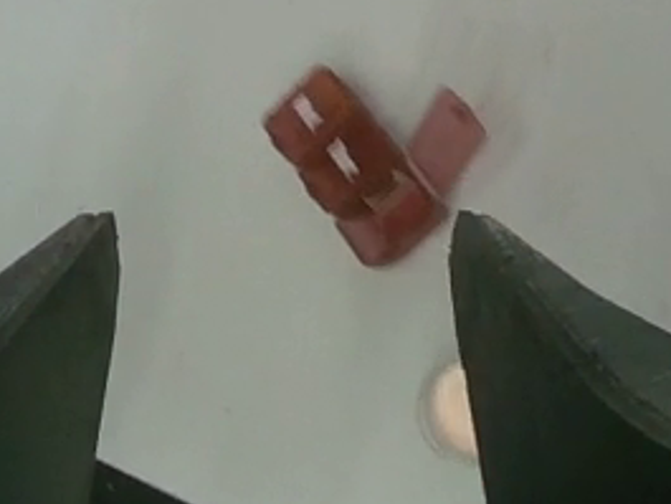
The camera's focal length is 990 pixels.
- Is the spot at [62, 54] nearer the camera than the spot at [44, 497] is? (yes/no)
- No.
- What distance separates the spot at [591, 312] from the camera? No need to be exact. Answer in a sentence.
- The range from the camera to the spot at [591, 312] is 106 millimetres.
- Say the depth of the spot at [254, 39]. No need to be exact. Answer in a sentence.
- The range from the camera to the spot at [254, 39] is 465 millimetres.
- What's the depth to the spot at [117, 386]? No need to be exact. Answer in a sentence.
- In camera coordinates, the spot at [117, 386] has a depth of 475 millimetres.
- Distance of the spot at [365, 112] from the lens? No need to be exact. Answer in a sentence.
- The spot at [365, 112] lies at roughly 414 millimetres from the camera.
